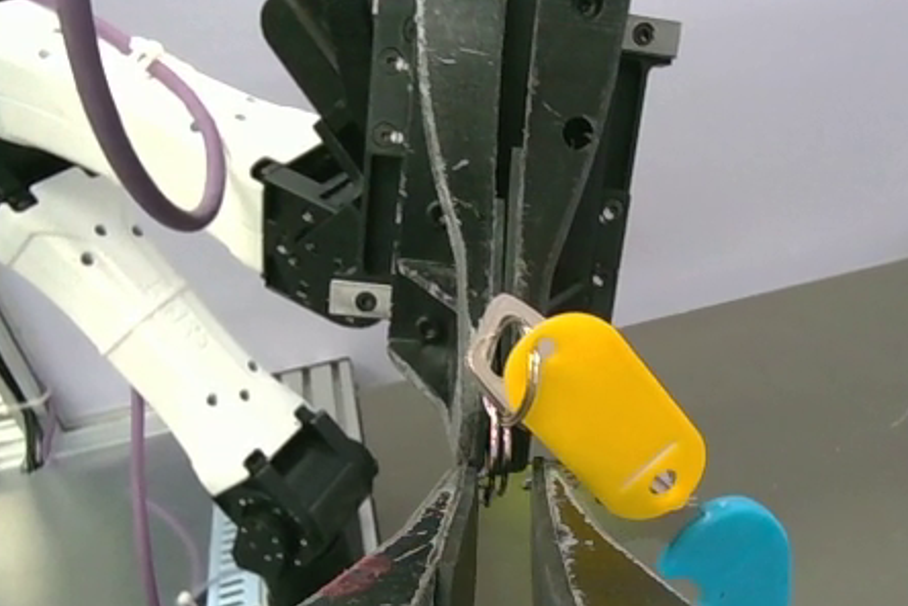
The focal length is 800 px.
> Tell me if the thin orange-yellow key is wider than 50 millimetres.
no
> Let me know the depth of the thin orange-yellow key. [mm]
137 millimetres
